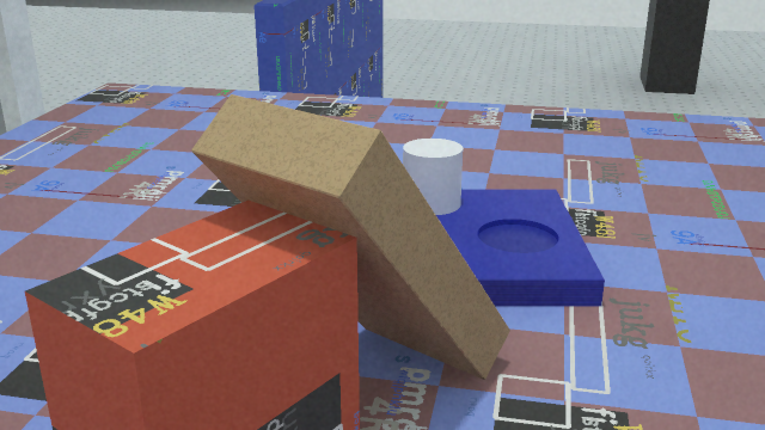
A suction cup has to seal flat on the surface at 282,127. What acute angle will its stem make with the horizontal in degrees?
51°.
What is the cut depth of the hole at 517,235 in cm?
0.4cm.
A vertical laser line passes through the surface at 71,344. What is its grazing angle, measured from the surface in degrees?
0°.
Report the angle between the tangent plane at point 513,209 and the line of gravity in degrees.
90°.
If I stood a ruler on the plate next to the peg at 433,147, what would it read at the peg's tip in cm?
3.7cm.
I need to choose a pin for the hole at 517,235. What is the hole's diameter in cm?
4.6cm.
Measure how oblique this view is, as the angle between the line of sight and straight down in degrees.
66°.
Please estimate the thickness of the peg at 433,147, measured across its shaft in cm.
3.6cm.
